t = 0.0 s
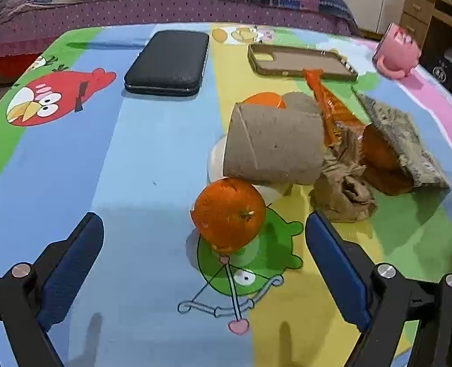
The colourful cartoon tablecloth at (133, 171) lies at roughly 0.189 m from the camera.
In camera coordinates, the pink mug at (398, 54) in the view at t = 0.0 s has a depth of 0.333 m.
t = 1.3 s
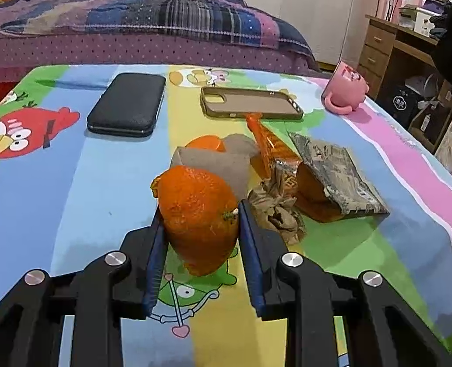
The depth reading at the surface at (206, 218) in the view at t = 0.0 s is 0.144 m.
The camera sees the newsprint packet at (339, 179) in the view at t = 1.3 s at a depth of 0.237 m.
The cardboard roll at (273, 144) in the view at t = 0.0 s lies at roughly 0.144 m from the camera.
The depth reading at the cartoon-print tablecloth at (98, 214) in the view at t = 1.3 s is 0.202 m.
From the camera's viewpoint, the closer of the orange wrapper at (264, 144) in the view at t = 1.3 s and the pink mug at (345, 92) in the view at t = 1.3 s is the orange wrapper.
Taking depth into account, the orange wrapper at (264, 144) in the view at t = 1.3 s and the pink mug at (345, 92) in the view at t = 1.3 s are 0.253 m apart.
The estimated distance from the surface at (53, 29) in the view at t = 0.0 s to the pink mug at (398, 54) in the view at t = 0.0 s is 1.263 m.
